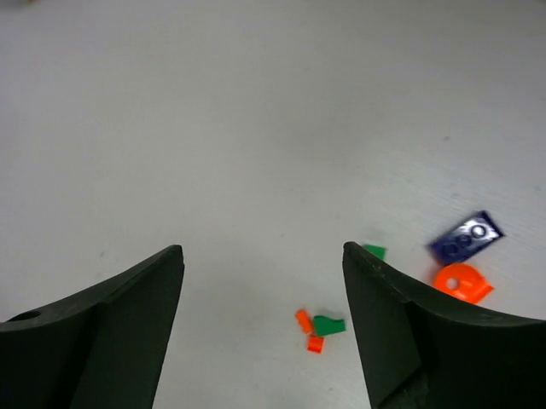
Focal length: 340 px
The way the blue brick at pixel (x=479, y=232) must go, vertically in the frame, to land at the green brick at pixel (x=325, y=325) is down.
In the frame, the blue brick at pixel (x=479, y=232) relative to the green brick at pixel (x=325, y=325) is on the right.
